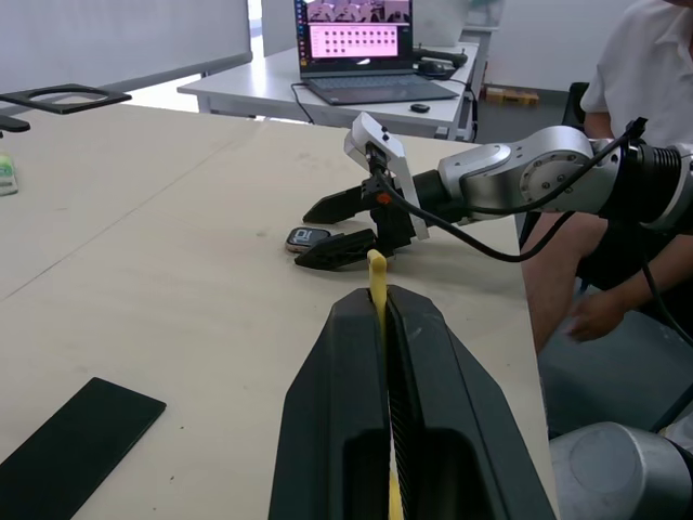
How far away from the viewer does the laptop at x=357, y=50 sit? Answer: I'd say 1202 millimeters.
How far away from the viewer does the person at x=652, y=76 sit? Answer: I'd say 879 millimeters.
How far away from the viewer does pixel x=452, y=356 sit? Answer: I'd say 69 millimeters.
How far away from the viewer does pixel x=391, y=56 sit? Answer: I'd say 1247 millimeters.
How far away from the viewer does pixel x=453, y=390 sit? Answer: I'd say 64 millimeters.
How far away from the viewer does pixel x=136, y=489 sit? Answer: I'd say 211 millimeters.
